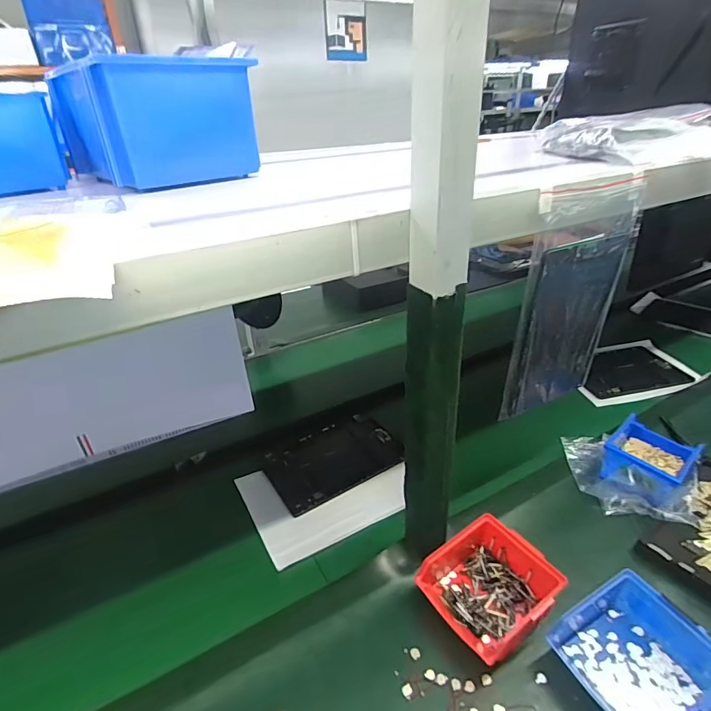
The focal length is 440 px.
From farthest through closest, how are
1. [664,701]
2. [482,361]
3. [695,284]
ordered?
[695,284] > [482,361] > [664,701]

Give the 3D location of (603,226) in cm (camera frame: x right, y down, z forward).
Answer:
(30.5, -15.8, 54.1)

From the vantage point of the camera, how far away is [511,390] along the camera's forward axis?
594 millimetres

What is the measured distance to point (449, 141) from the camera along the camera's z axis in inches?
13.66

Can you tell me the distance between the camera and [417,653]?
495 millimetres

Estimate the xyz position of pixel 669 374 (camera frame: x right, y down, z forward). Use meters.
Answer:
(0.647, 0.038, 0.905)

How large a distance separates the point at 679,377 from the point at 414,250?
0.782 meters

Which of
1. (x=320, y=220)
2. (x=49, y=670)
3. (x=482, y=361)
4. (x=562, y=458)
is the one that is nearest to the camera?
(x=320, y=220)

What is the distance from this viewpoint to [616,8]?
1022mm

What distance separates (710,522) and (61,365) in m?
1.060

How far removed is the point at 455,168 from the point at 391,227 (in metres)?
0.072

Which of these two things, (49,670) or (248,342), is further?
(248,342)

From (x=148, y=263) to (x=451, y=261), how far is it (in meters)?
0.252

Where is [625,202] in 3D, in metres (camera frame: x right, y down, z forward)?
(0.321, -0.182, 0.524)

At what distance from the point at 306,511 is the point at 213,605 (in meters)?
0.176

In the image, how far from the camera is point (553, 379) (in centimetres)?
62.5

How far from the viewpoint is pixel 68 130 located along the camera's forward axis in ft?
2.124

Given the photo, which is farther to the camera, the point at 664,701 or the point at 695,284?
the point at 695,284

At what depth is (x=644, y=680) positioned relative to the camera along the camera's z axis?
0.457 meters

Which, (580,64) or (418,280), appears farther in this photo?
(580,64)

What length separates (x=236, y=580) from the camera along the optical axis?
611mm

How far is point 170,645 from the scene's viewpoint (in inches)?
22.21

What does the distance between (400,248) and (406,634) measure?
44.2cm
